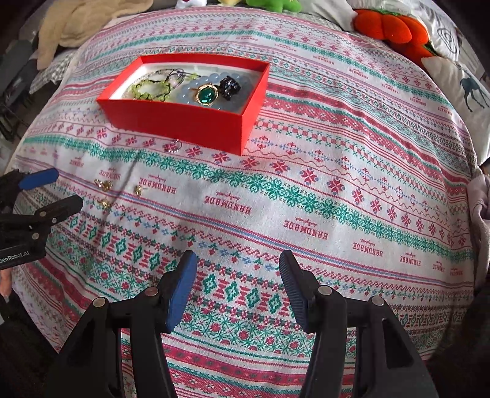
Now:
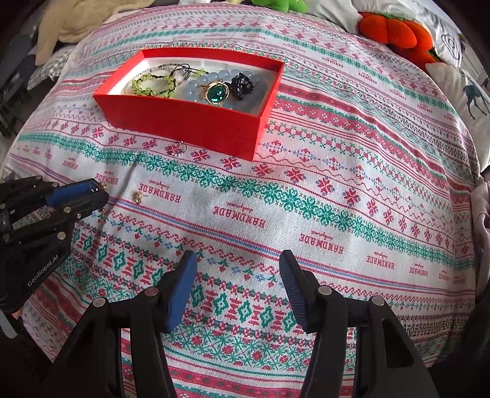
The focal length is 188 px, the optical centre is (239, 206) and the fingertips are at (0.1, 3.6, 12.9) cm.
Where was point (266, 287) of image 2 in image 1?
[252, 269]
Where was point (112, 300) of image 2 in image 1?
[113, 282]
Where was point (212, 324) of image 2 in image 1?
[201, 302]
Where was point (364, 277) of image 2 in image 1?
[351, 263]
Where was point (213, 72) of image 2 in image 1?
[204, 75]
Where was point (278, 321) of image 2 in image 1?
[264, 302]
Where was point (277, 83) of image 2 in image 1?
[263, 83]
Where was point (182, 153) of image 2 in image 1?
[178, 150]
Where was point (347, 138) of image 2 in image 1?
[333, 131]
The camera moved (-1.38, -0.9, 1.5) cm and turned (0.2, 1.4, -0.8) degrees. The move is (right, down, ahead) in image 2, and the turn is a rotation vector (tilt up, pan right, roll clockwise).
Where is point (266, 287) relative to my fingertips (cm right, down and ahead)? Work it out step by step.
In image 1: (252, 269)
Lens distortion: too large to triangulate
Depth ~ 13.1 cm
Right of the camera ~ 2.0 cm
Down from the camera ~ 6.0 cm
Offset = (right, down, depth) - fingertips = (2.0, 6.0, 13.1) - (0.1, 3.6, 12.9) = (1.9, 2.4, 0.2) cm
If I closed now, would that point be between the fingertips? no
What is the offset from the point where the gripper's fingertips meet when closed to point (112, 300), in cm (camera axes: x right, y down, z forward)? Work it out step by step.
In image 1: (113, 282)
Lens distortion: too large to triangulate
Depth ~ 11.2 cm
Right of the camera ~ -10.2 cm
Down from the camera ~ 7.5 cm
Offset = (right, down, depth) - fingertips = (-10.2, 7.5, 11.2) - (0.1, 3.6, 12.9) = (-10.3, 3.9, -1.7) cm
If I closed now, would that point be between the fingertips? no
